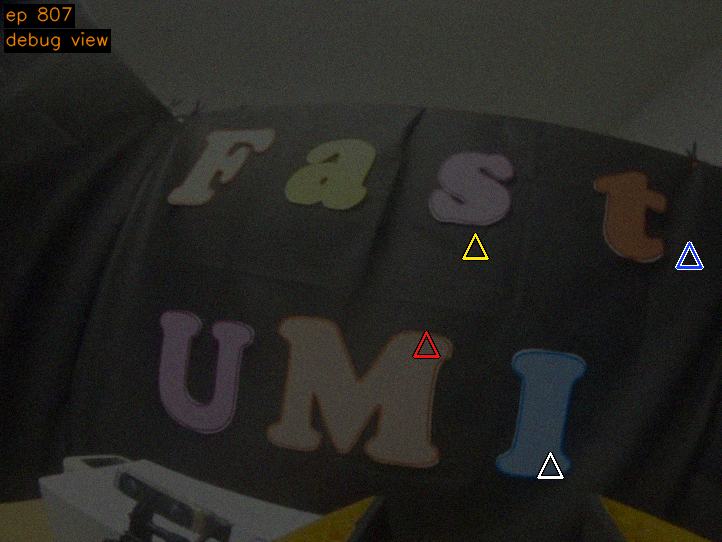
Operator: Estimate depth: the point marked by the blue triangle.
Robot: 75.2cm
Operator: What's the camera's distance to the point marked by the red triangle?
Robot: 82.9cm
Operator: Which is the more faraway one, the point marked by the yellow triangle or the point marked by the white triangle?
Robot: the point marked by the yellow triangle
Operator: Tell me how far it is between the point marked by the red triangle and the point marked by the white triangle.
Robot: 39.5cm
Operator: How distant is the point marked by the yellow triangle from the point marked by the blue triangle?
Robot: 54.1cm
